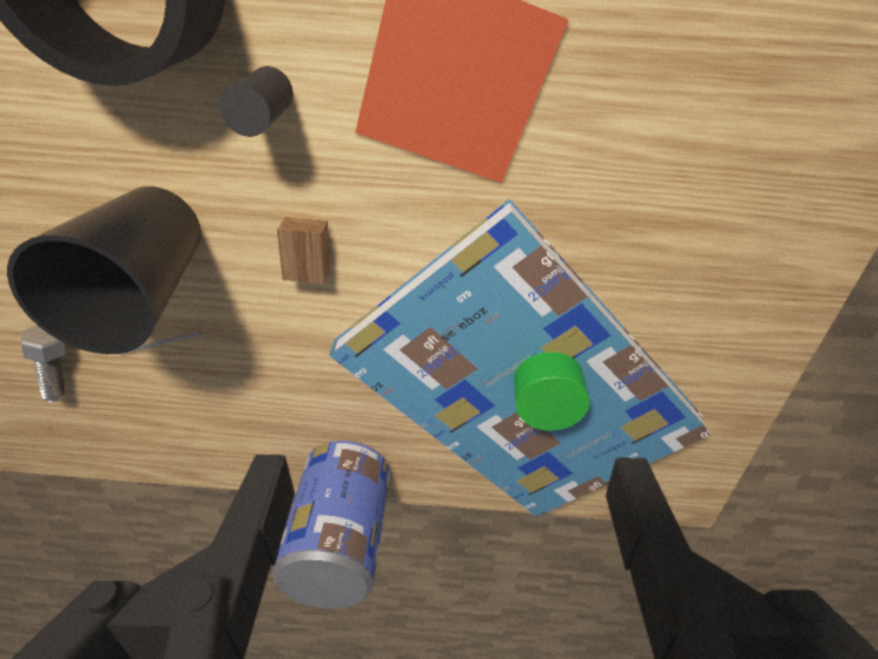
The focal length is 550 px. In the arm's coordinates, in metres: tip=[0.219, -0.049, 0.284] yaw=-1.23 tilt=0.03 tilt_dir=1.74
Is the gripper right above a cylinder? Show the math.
Cylinder: at (255, 100)
Going straight down, the gripper lands at: (464, 129)
Error right in the picture ≈ -0.101 m
Error up in the picture ≈ 0.024 m
Picture right, in the arm's axes = (cos(yaw), sin(yaw)) = (cos(-1.23), sin(-1.23)) = (0.334, -0.942)
Picture up, in the arm's axes = (-sin(yaw), cos(yaw)) = (0.942, 0.334)
Move = error right × picture right + error up × picture up = -0.101 × (0.334, -0.942) + 0.024 × (0.942, 0.334) = (-0.011, 0.103) m
New position = tip + move = (0.219, -0.049) + (-0.011, 0.103) = (0.208, 0.054) m
Distance to move = √((-0.011)² + 0.103²) = 0.104 m
Lined up (within 0.02 m)? 0.104 ≥ 0.02, so no
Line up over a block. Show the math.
Block: at (303, 250)
Going straight down, the gripper lands at: (464, 129)
Error right in the picture ≈ -0.098 m
Error up in the picture ≈ -0.070 m
Picture right, in the arm's axes = (cos(yaw), sin(yaw)) = (cos(-1.23), sin(-1.23)) = (0.334, -0.942)
Picture up, in the arm's axes = (-sin(yaw), cos(yaw)) = (0.942, 0.334)
Move = error right × picture right + error up × picture up = -0.098 × (0.334, -0.942) + (-0.070) × (0.942, 0.334) = (-0.099, 0.069) m
New position = tip + move = (0.219, -0.049) + (-0.099, 0.069) = (0.120, 0.020) m
Distance to move = √((-0.099)² + 0.069²) = 0.121 m
Already lined up (within 0.02 m)? 0.121 ≥ 0.02, so no
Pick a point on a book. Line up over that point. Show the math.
Book: at (476, 352)
Going straight down, the gripper lands at: (464, 129)
Error right in the picture ≈ 0.011 m
Error up in the picture ≈ -0.146 m
Picture right, in the arm's axes = (cos(yaw), sin(yaw)) = (cos(-1.23), sin(-1.23)) = (0.334, -0.942)
Picture up, in the arm's axes = (-sin(yaw), cos(yaw)) = (0.942, 0.334)
Move = error right × picture right + error up × picture up = 0.011 × (0.334, -0.942) + (-0.146) × (0.942, 0.334) = (-0.134, -0.059) m
New position = tip + move = (0.219, -0.049) + (-0.134, -0.059) = (0.085, -0.108) m
Distance to move = √((-0.134)² + (-0.059)²) = 0.146 m
Already lined up (within 0.02 m)? 0.146 ≥ 0.02, so no
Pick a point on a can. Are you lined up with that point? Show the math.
Can: at (334, 526)
Going straight down, the gripper lands at: (464, 129)
Error right in the picture ≈ -0.089 m
Error up in the picture ≈ -0.256 m
Picture right, in the arm's axes = (cos(yaw), sin(yaw)) = (cos(-1.23), sin(-1.23)) = (0.334, -0.942)
Picture up, in the arm's axes = (-sin(yaw), cos(yaw)) = (0.942, 0.334)
Move = error right × picture right + error up × picture up = -0.089 × (0.334, -0.942) + (-0.256) × (0.942, 0.334) = (-0.271, -0.002) m
New position = tip + move = (0.219, -0.049) + (-0.271, -0.002) = (-0.052, -0.051) m
Distance to move = √((-0.271)² + (-0.002)²) = 0.271 m
Lined up (within 0.02 m)? 0.271 ≥ 0.02, so no
